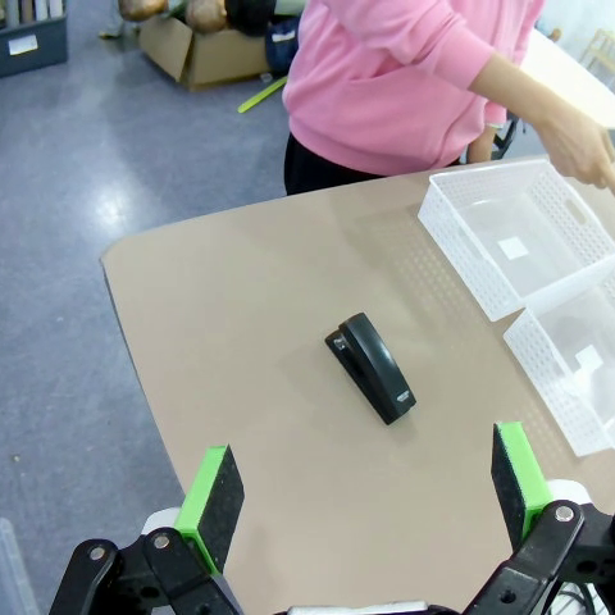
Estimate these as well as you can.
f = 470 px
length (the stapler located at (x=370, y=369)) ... 11.4cm
